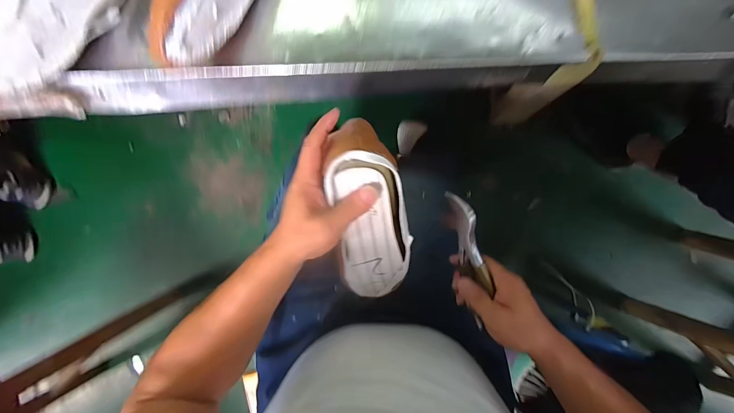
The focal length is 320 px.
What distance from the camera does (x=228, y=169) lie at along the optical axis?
3.598 feet

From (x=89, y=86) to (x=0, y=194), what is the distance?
3.348ft

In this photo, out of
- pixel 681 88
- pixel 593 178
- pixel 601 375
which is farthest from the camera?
pixel 593 178

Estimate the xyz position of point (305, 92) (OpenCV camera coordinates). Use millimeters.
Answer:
(-78, -144, 406)

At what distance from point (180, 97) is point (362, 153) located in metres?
0.282

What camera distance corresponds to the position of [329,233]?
0.989 feet

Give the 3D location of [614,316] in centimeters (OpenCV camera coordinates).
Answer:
(75.0, 33.3, 97.3)

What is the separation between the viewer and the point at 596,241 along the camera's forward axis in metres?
1.119

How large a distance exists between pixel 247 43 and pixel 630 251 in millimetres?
1269

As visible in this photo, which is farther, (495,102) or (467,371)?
(495,102)

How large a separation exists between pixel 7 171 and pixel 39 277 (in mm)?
378

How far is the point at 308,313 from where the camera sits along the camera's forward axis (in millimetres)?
494

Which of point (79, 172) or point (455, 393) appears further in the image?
point (79, 172)

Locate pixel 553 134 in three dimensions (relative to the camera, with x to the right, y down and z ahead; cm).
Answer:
(65.4, -25.3, 112.7)

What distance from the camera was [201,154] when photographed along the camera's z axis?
3.612 ft

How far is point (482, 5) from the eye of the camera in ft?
1.208

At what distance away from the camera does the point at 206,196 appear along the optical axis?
3.628ft

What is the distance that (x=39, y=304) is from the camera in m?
1.128

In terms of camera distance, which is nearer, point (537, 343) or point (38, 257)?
point (537, 343)

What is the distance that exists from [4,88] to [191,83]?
19.8 cm

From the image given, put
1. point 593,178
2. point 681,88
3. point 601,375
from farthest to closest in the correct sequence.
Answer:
1. point 593,178
2. point 681,88
3. point 601,375

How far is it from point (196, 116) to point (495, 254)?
3.612 feet

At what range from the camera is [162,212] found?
1.116m
